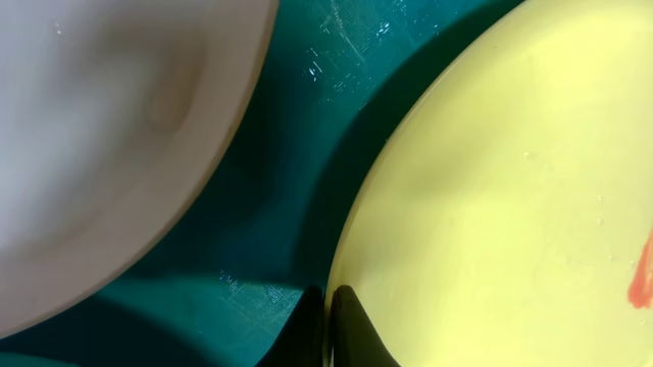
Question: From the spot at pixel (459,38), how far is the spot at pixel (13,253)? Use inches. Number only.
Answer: 4.8

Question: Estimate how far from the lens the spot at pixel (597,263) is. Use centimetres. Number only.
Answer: 12.3

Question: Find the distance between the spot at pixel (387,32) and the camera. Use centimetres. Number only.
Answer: 8.5

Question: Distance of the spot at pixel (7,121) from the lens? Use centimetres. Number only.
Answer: 7.1

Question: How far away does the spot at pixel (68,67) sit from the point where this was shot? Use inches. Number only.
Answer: 2.7

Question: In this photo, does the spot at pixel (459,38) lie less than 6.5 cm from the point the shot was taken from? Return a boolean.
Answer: False

